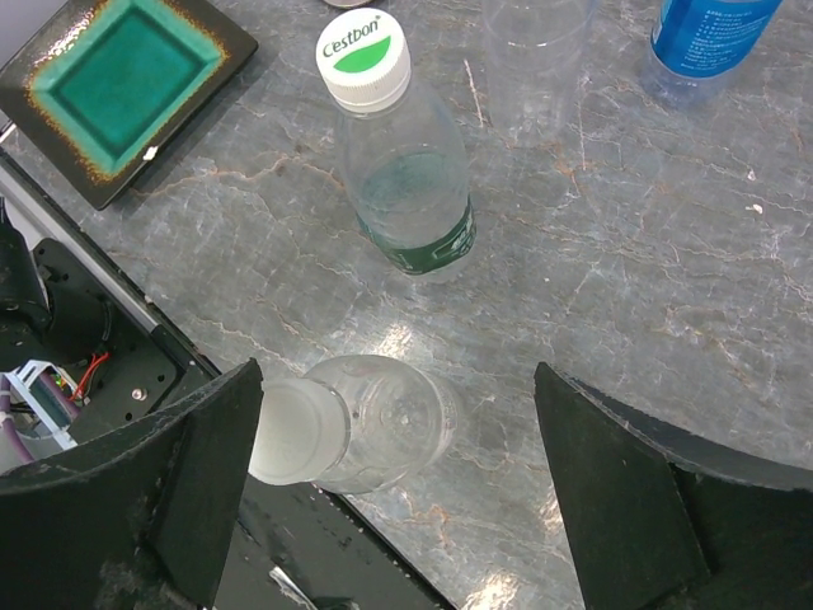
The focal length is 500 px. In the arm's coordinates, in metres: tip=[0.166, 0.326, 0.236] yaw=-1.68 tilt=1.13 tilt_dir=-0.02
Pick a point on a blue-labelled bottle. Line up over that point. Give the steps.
Blue-labelled bottle: at (701, 38)
Spot straight below the gripper: (461, 410)
Gap right in the image ~ 0.165 m
Gap up in the image ~ 0.216 m
Image right, in the arm's axes = (cos(yaw), sin(yaw)) = (cos(-1.68), sin(-1.68)) = (-0.109, -0.994)
Image up, in the arm's axes = (-sin(yaw), cos(yaw)) = (0.994, -0.109)
Move = gap right * image right + gap up * image up = 0.165 * (-0.109, -0.994) + 0.216 * (0.994, -0.109) = (0.197, -0.188) m
Goal = tip + move = (0.166, 0.326) + (0.197, -0.188) = (0.363, 0.138) m
Length of the move = sqrt(0.197**2 + (-0.188)**2) = 0.272 m
Lined up before moving (within 0.02 m)? 0.272 >= 0.02, so no
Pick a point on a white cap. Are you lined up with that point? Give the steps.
White cap: at (362, 51)
Spot straight below the gripper: (461, 410)
Gap right in the image ~ -0.009 m
Gap up in the image ~ 0.110 m
Image right, in the arm's axes = (cos(yaw), sin(yaw)) = (cos(-1.68), sin(-1.68)) = (-0.109, -0.994)
Image up, in the arm's axes = (-sin(yaw), cos(yaw)) = (0.994, -0.109)
Move = gap right * image right + gap up * image up = -0.009 * (-0.109, -0.994) + 0.110 * (0.994, -0.109) = (0.110, -0.003) m
Goal = tip + move = (0.166, 0.326) + (0.110, -0.003) = (0.276, 0.323) m
Length of the move = sqrt(0.110**2 + (-0.003)**2) = 0.110 m
Lined up (within 0.02 m)? 0.110 >= 0.02, so no
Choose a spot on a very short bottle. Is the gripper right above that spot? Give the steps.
Very short bottle: at (362, 422)
Spot straight below the gripper: (461, 410)
Gap right in the image ~ -0.027 m
Gap up in the image ~ -0.012 m
Image right, in the arm's axes = (cos(yaw), sin(yaw)) = (cos(-1.68), sin(-1.68)) = (-0.109, -0.994)
Image up, in the arm's axes = (-sin(yaw), cos(yaw)) = (0.994, -0.109)
Move = gap right * image right + gap up * image up = -0.027 * (-0.109, -0.994) + (-0.012) * (0.994, -0.109) = (-0.009, 0.028) m
Goal = tip + move = (0.166, 0.326) + (-0.009, 0.028) = (0.157, 0.354) m
Length of the move = sqrt((-0.009)**2 + 0.028**2) = 0.029 m
Lined up (within 0.02 m)? 0.029 >= 0.02, so no
